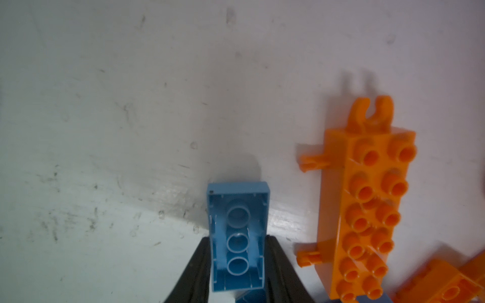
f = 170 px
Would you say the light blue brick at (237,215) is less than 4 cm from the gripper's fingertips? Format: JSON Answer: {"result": true}
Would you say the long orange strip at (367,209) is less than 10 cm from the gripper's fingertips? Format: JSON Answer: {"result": true}
